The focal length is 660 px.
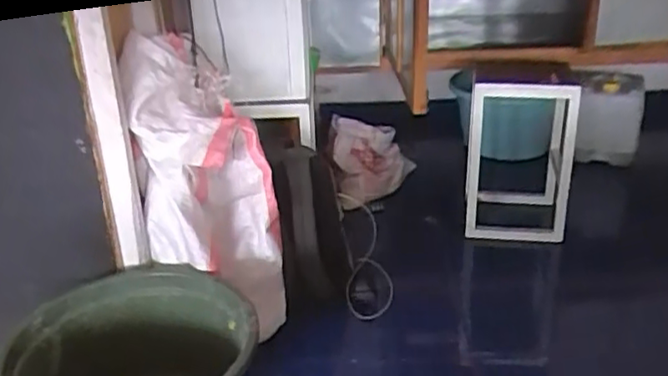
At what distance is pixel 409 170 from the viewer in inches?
109.09

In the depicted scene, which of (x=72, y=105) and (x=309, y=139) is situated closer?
(x=72, y=105)

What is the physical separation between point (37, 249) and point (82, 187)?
0.200 metres

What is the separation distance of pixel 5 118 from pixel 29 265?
348 millimetres

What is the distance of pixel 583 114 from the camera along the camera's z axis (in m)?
2.396

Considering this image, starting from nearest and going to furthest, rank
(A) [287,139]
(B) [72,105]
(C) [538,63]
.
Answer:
1. (B) [72,105]
2. (A) [287,139]
3. (C) [538,63]

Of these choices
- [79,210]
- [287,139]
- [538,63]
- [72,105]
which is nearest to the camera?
[72,105]

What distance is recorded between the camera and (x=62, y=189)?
1390mm

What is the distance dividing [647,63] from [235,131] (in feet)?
5.255

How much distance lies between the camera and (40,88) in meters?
1.273

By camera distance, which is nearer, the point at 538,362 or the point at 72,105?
the point at 72,105

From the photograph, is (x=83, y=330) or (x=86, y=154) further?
(x=83, y=330)

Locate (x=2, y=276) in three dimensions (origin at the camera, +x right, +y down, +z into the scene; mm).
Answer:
(-745, 198, 1470)

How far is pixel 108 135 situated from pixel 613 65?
170.0cm

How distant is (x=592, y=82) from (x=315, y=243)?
1174 mm

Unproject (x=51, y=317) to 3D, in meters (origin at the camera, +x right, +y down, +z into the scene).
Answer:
(-0.573, 0.263, 1.328)

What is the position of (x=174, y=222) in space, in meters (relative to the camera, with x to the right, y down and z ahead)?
(-0.353, 0.077, 1.456)

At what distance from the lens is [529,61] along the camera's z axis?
84.03 inches

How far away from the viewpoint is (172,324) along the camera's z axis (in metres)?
1.451

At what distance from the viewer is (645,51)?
2.178 metres

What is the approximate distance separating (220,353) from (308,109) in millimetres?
617

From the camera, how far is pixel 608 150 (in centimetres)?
265.5

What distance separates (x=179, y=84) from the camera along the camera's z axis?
136.4 cm
